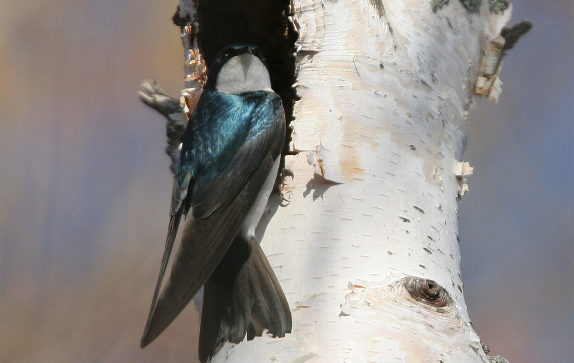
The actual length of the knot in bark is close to 2.1 cm.
